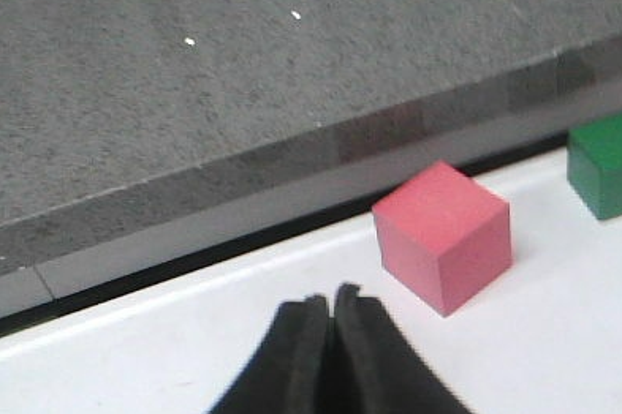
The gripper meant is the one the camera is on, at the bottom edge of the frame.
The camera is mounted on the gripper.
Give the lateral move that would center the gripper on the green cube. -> 19.0 cm to the right
